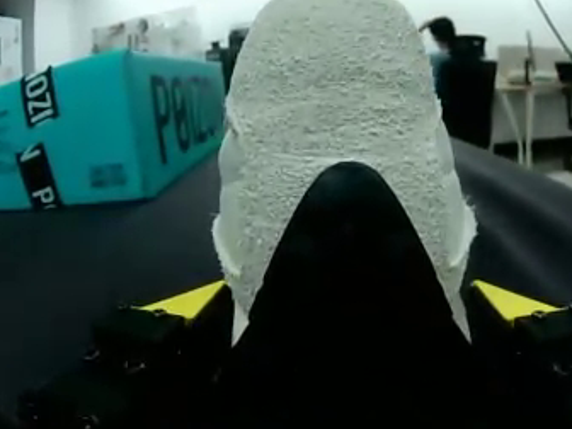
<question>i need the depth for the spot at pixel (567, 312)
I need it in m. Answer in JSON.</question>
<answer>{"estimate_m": 0.07}</answer>
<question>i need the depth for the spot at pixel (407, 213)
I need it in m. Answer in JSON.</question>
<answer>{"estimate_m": 0.07}</answer>
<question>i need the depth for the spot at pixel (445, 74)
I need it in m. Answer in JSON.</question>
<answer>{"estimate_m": 1.89}</answer>
